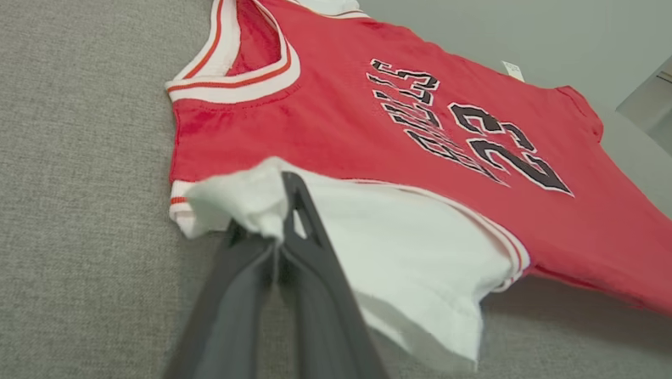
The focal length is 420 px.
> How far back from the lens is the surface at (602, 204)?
about 368 mm
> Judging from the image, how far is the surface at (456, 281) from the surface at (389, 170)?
about 104 mm
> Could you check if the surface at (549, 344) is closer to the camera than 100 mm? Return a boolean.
false
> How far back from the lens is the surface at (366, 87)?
about 317 mm
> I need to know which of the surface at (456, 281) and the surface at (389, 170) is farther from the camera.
the surface at (389, 170)
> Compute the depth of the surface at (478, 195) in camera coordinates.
about 275 mm
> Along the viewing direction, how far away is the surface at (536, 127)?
about 419 mm
